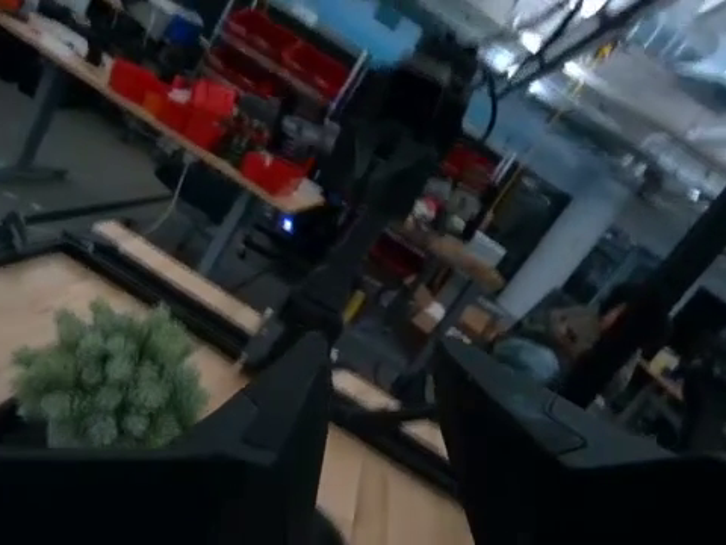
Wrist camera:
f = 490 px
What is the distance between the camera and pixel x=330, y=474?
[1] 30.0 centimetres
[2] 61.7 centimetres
[2]
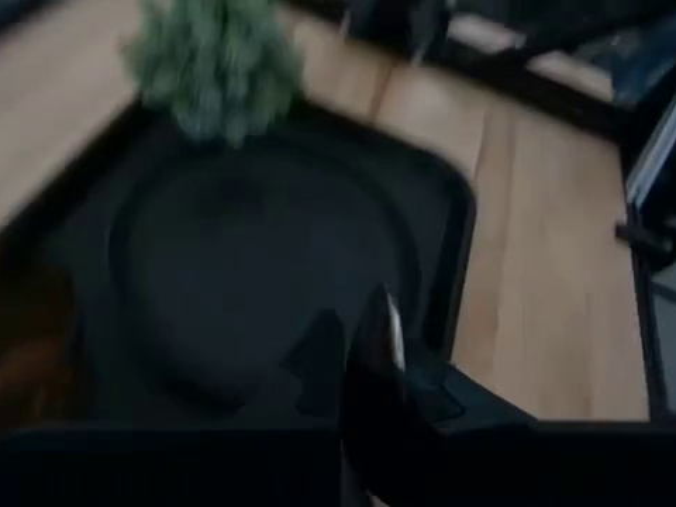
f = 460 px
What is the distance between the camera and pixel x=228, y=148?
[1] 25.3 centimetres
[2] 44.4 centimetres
[2]
